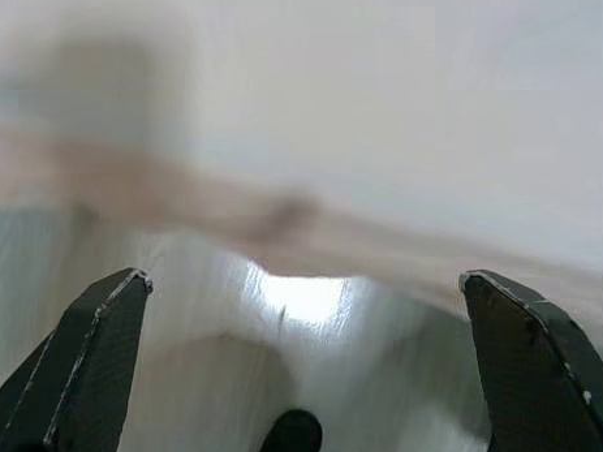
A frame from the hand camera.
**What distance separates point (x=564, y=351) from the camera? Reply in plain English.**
About 8.1 cm from the camera.

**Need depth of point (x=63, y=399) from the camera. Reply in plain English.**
Its depth is about 7.1 cm.

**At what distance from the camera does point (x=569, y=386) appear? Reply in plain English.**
7.7 cm, roughly.

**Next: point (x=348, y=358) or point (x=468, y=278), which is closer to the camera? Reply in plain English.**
Point (x=468, y=278), by the look of it.

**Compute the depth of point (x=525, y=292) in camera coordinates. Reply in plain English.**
9.9 cm.

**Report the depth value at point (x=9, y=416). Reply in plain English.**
The depth is 6.5 cm.

